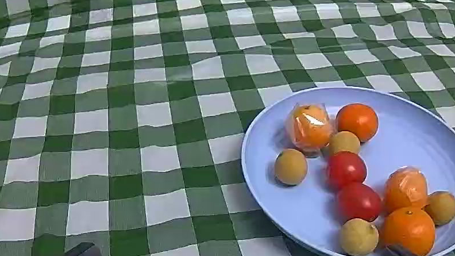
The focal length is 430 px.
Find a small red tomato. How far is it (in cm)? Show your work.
Pixel: (356, 200)
Edge pixels: (336, 201), (381, 202)
Span in pixels = √((381 − 336)² + (202 − 201)²) = 45 px
Physical span ≈ 3.3 cm
Depth = focal length × physical span / span in pixels = 430 × 3.3 / 45 = 31.5 cm
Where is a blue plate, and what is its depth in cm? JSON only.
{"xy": [413, 135], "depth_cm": 38.2}
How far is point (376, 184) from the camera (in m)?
0.341
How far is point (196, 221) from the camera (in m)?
0.309
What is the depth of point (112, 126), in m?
0.390
